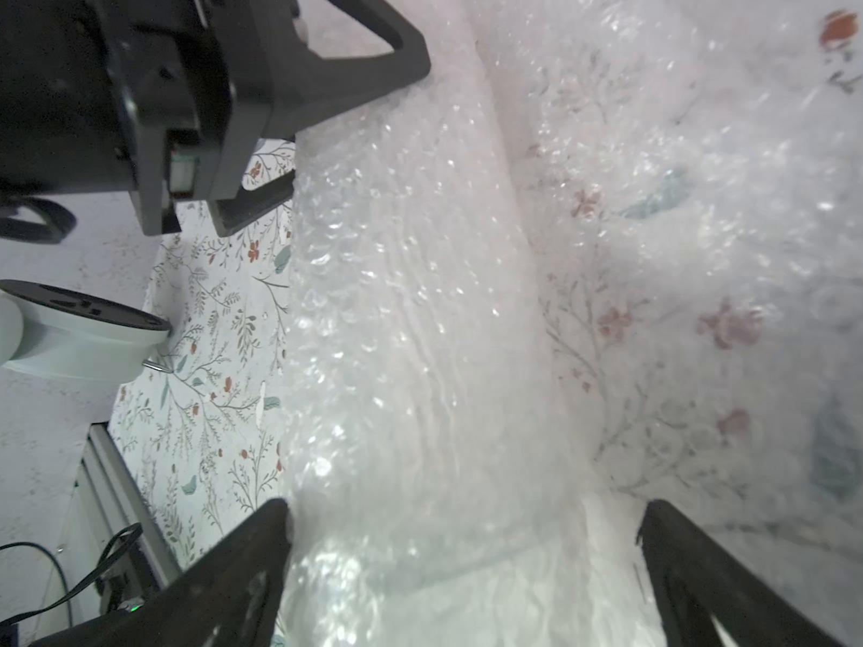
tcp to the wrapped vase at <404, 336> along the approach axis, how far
3.1 centimetres more.
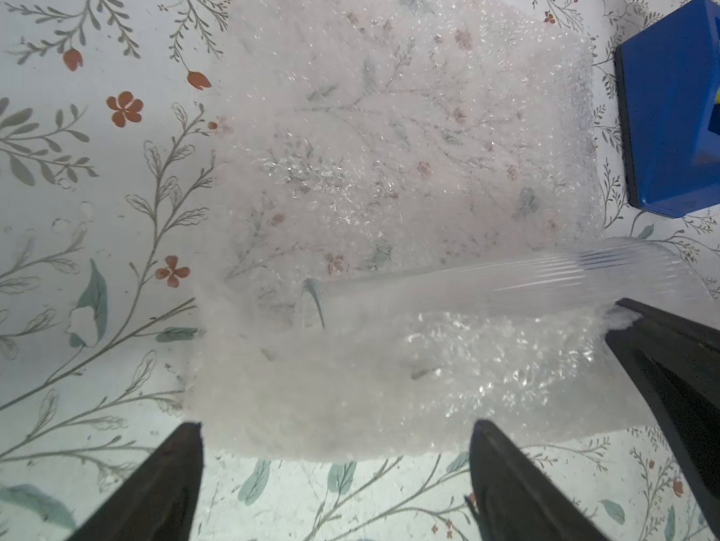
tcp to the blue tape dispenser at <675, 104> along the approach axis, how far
24.9 centimetres more.
